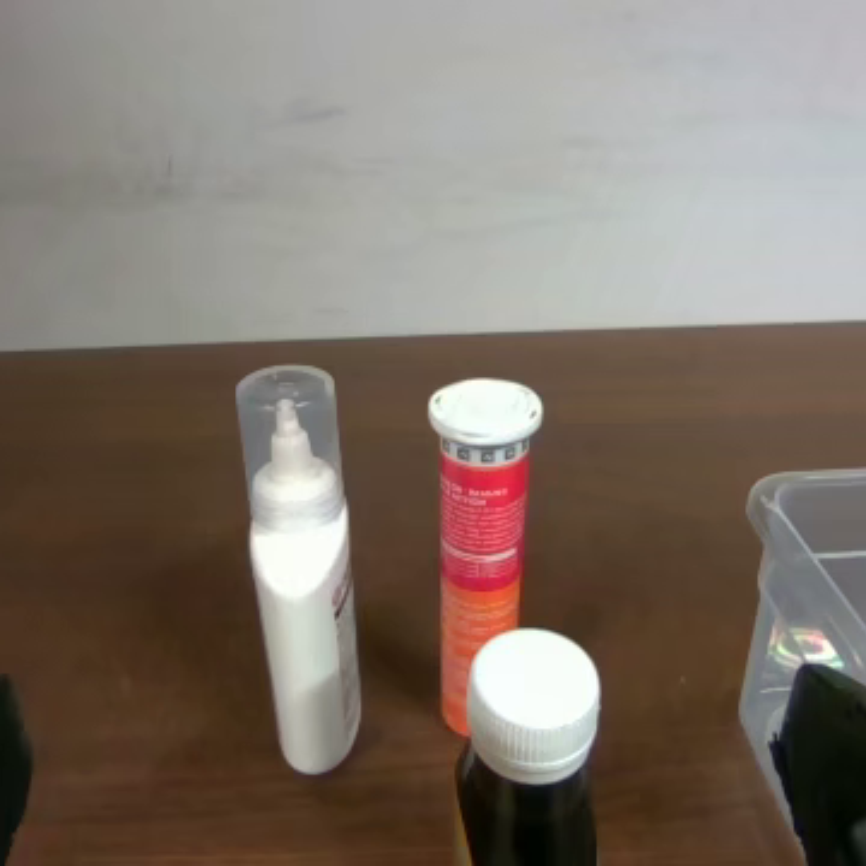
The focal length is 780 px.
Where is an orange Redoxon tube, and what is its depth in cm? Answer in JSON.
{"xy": [487, 410], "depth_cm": 23.6}
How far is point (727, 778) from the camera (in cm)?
28.0
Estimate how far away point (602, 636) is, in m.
0.341
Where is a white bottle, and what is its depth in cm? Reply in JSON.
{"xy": [299, 532], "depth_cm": 24.4}
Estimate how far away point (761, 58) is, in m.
0.533
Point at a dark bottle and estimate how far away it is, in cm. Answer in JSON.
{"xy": [535, 686], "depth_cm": 17.6}
